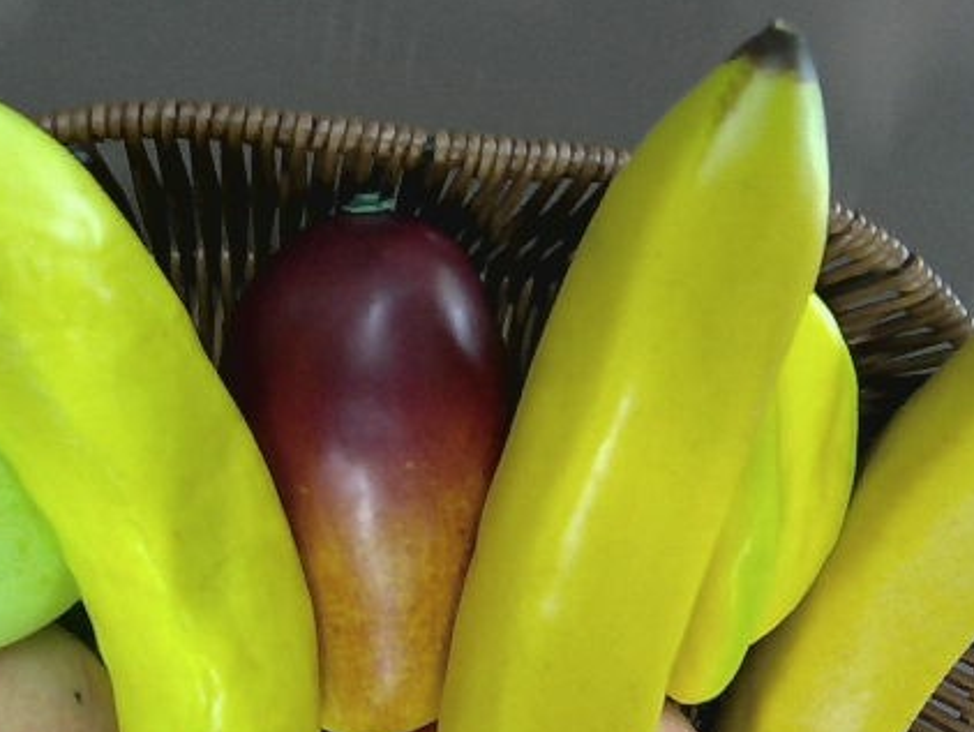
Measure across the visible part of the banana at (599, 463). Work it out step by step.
True size ≈ 3.9 cm
Edges: (511, 439), (729, 500)
Size in the image = √((729 - 511)² + (500 - 439)²) = 226 px
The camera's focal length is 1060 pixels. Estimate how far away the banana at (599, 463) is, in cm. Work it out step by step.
Distance from the camera = focal length × true size / size in the image = 1060 × 3.9 / 226 = 18.3 cm
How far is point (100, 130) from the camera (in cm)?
20.3
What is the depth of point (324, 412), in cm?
20.4
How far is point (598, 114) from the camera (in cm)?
25.2
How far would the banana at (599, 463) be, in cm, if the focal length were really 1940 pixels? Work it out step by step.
Distance from the camera = focal length × true size / size in the image = 1940 × 3.9 / 226 = 33.5 cm
